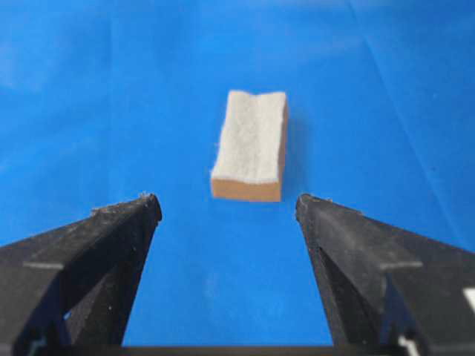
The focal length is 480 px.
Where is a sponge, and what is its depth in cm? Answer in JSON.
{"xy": [246, 173], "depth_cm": 38.9}
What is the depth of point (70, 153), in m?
0.46
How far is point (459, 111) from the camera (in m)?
0.45
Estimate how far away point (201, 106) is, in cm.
48.2
